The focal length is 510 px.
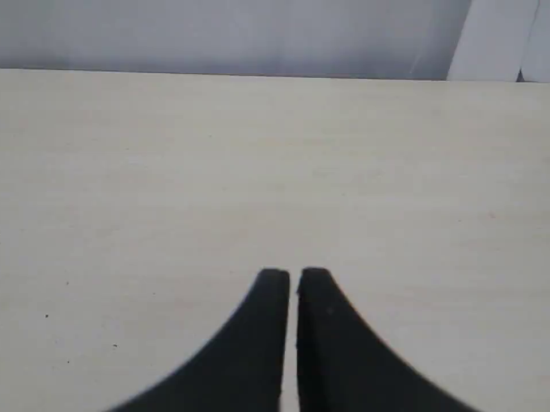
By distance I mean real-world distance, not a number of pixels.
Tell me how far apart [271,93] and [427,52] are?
0.757 feet

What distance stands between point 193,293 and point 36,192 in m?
0.185

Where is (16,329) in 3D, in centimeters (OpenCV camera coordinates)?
(-15.9, 7.6, 32.3)

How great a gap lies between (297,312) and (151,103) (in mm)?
534

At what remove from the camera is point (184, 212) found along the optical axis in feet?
1.419

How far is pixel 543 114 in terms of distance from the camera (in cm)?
64.0

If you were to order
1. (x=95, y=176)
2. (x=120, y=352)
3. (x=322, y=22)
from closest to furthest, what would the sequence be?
1. (x=120, y=352)
2. (x=95, y=176)
3. (x=322, y=22)

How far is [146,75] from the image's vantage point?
0.671 m

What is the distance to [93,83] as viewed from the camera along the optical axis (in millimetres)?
640

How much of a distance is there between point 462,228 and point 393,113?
227 mm

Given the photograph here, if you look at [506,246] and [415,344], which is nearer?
[415,344]

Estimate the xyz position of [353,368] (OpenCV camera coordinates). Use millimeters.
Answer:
(11, 24, 75)

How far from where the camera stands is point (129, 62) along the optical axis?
2.242 ft

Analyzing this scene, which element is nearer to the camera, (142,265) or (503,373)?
(503,373)

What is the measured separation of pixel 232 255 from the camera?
0.390m

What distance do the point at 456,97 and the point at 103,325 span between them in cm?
53.3

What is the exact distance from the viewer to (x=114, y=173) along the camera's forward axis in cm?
47.4

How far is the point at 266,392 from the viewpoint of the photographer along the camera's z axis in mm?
68

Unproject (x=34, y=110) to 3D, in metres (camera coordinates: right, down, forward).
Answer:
(-0.264, -0.105, 0.569)

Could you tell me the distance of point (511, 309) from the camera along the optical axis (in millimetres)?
358

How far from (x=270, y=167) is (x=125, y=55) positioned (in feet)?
1.014

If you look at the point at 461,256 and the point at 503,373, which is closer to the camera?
the point at 503,373

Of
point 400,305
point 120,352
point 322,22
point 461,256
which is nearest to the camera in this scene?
point 120,352
